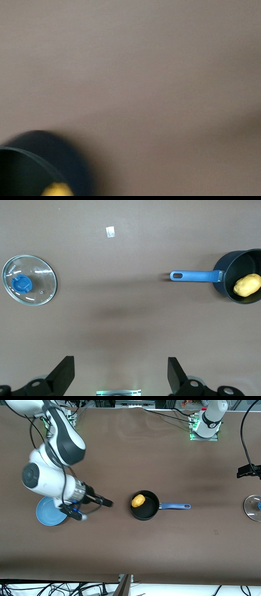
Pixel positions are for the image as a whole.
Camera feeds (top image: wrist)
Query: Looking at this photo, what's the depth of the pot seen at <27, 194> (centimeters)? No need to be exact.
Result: Its depth is about 49cm.
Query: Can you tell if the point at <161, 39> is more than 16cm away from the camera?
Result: yes
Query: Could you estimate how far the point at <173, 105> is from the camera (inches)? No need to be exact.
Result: That's 16in.
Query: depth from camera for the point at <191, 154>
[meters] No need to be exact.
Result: That's 0.42m.
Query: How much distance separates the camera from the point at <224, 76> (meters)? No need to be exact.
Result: Looks like 0.40m.
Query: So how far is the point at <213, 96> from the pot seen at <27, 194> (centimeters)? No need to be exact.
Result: It comes to 30cm.
